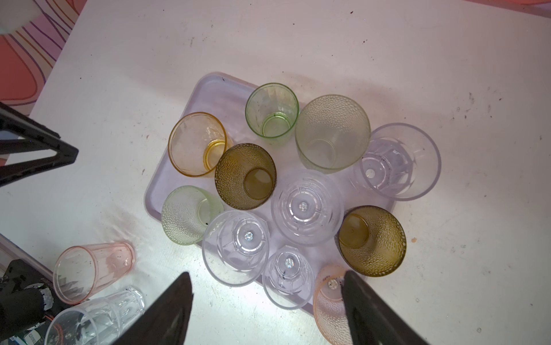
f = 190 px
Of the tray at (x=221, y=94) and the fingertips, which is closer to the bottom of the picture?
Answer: the fingertips
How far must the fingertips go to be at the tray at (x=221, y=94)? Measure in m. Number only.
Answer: 0.343
